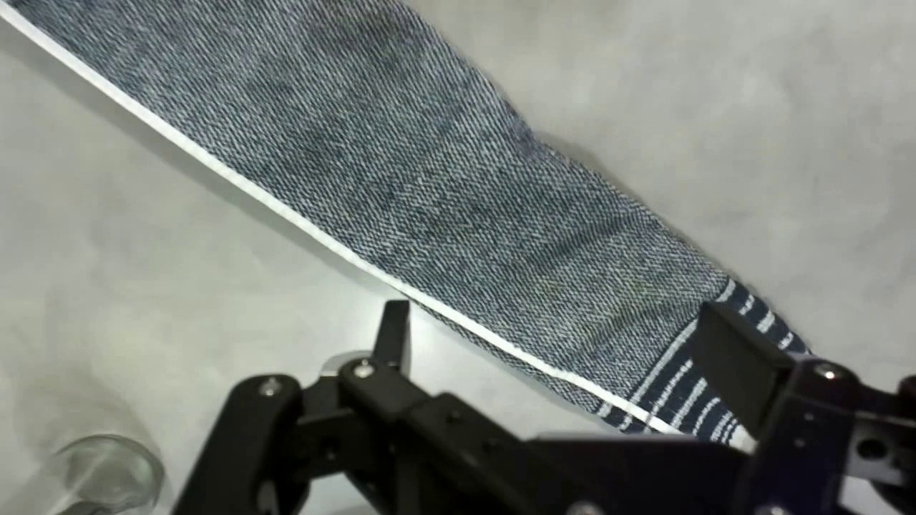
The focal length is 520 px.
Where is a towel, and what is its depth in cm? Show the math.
Pixel: (316, 94)
Edges: (348, 260), (475, 69)
Apparent size = √((475 − 348)² + (260 − 69)²) = 229 px
True size ≈ 15.2 cm
Depth = focal length × true size / apparent size = 520 × 15.2 / 229 = 34.5 cm
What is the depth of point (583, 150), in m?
0.365
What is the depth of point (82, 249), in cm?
35.6
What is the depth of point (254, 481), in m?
0.083
